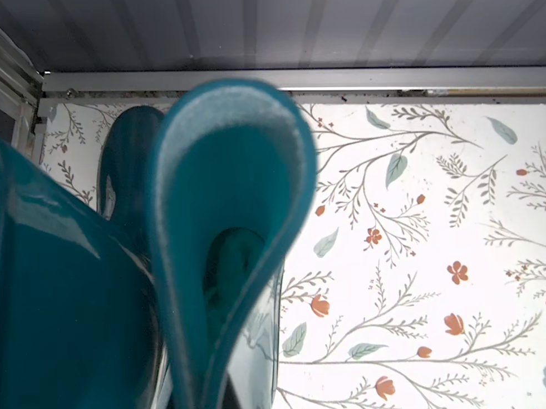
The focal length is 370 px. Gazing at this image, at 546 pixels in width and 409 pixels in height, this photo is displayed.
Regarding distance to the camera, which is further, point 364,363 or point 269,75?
point 269,75

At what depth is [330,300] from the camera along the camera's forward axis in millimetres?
340

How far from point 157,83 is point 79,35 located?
8.8 centimetres

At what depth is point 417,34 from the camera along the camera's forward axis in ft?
1.17

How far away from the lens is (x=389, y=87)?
384 millimetres

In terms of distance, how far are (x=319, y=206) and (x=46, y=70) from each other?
33.3 cm

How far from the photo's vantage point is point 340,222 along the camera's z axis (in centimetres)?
35.2

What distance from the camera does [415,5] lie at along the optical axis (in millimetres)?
319

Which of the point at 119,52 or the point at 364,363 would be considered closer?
the point at 364,363

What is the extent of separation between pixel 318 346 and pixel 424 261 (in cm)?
11.2

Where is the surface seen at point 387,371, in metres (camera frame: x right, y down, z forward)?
(0.086, 0.123, 0.333)

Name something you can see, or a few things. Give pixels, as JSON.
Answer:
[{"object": "dark teal rain boot", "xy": [231, 189]}]

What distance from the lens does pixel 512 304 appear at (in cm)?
34.9

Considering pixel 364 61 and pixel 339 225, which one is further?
pixel 364 61

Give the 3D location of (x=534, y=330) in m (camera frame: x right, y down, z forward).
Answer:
(0.198, 0.090, 0.347)

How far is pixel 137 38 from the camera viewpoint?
0.33m

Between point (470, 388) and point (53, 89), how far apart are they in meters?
0.47

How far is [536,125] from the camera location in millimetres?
378
